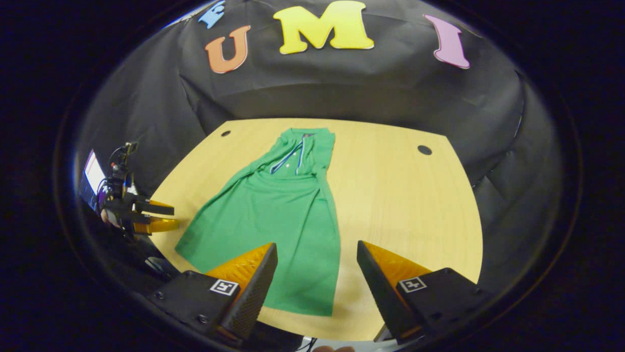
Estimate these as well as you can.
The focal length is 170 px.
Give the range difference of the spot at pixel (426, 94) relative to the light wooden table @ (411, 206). 10.4 centimeters
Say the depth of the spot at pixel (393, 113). 53.7 centimeters
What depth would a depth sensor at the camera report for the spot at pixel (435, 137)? 49.2 centimeters
